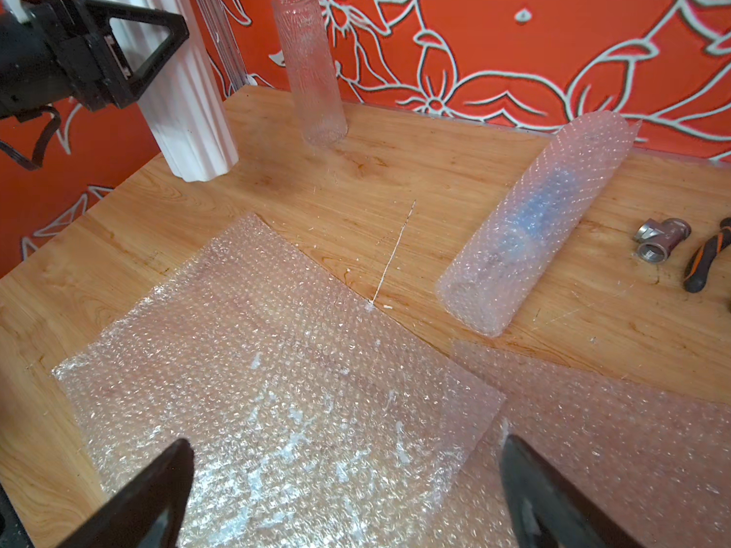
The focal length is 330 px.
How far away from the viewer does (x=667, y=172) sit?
1.470 feet

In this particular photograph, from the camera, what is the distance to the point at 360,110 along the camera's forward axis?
63.6 cm

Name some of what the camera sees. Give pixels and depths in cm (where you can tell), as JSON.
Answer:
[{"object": "clear glass cylinder", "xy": [309, 70]}, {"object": "rolled bubble-wrap tube", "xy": [538, 222], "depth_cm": 34.4}]

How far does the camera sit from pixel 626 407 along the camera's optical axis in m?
0.29

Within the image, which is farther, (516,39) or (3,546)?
(516,39)

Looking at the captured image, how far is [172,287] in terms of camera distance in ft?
1.42

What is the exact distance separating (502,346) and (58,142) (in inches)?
29.56

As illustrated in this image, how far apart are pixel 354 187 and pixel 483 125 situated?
0.811 feet

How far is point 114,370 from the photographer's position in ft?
1.21

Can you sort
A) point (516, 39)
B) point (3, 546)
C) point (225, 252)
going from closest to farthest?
point (3, 546) → point (225, 252) → point (516, 39)

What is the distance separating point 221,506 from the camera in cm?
28.2

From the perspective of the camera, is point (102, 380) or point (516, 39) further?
point (516, 39)

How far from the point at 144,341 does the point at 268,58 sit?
0.64 meters

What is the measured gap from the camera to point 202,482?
11.57 inches

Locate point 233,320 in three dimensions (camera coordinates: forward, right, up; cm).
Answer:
(39.2, -16.3, -5.3)

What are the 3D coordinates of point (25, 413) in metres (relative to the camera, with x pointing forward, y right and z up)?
(0.352, -0.389, -0.149)

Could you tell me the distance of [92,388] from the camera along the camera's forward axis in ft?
1.18

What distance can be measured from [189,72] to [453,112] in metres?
0.47
